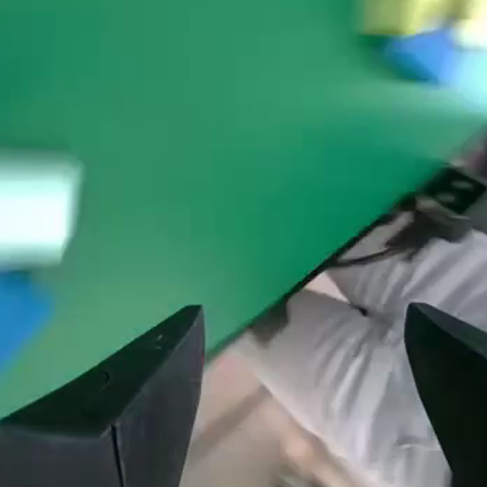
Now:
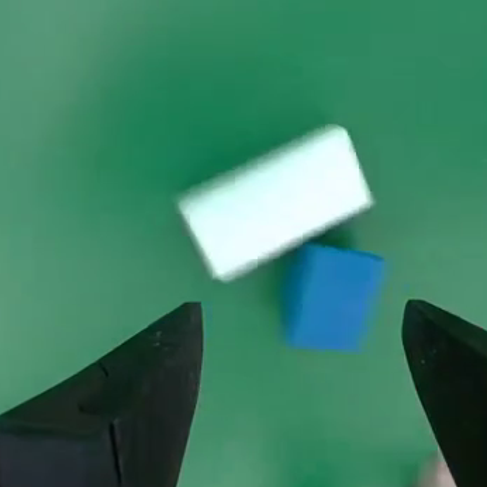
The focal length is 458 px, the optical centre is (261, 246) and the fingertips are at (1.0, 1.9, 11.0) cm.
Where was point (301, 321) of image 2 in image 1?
out of view
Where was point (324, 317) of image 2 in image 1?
out of view
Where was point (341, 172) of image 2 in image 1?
[52, 212]
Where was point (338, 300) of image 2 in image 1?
out of view
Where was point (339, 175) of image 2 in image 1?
[50, 214]
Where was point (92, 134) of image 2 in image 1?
out of view
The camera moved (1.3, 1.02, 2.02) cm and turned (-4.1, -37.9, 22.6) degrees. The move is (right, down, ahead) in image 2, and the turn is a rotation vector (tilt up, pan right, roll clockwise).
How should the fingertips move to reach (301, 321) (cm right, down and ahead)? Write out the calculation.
Same point in image 1: out of view, so can't triangulate
Estimated depth ≈ 16.6 cm
Right of the camera = (x - centre x) * depth / focal length = (301 - 261) * 16.6 / 458 = 1.4 cm
Down from the camera = (y - centre y) * depth / focal length = (321 - 246) * 16.6 / 458 = 2.7 cm
From the fingertips = (right, down, depth) - fingertips = (1.4, 2.7, 16.6) - (1.0, 1.9, 11.0) = (0.4, 0.8, 5.6) cm
Is that point where the fingertips would close? no
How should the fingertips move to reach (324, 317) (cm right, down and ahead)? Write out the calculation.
Same point in image 1: out of view, so can't triangulate
Estimated depth ≈ 16.8 cm
Right of the camera = (x - centre x) * depth / focal length = (324 - 261) * 16.8 / 458 = 2.3 cm
Down from the camera = (y - centre y) * depth / focal length = (317 - 246) * 16.8 / 458 = 2.6 cm
From the fingertips = (right, down, depth) - fingertips = (2.3, 2.6, 16.8) - (1.0, 1.9, 11.0) = (1.3, 0.7, 5.8) cm
Is that point where the fingertips would close? no
